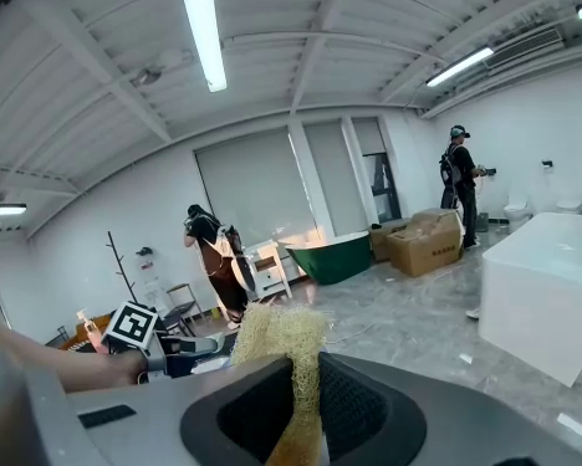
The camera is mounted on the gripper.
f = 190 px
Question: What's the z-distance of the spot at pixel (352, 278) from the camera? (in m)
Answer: 2.377

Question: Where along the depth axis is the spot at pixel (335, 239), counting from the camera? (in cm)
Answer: 284.4

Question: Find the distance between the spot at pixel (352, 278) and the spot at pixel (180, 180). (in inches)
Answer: 112.0

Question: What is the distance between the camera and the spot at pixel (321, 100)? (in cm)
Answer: 276.5

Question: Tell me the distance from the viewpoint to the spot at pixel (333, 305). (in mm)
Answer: 1888

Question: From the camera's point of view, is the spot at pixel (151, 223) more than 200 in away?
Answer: no

